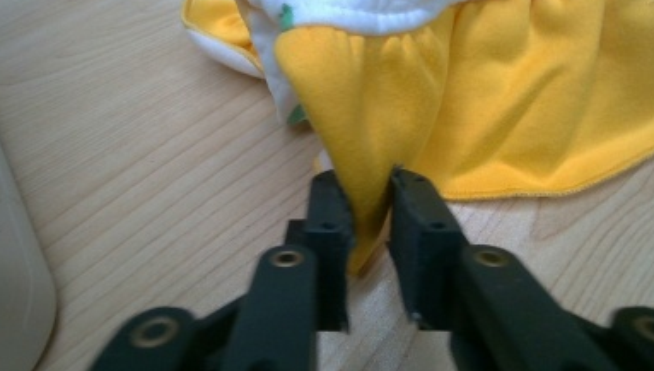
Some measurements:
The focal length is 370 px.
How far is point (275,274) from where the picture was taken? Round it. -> 7 cm
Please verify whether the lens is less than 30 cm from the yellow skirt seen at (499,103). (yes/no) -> yes
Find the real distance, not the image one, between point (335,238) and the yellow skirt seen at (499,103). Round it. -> 8 cm
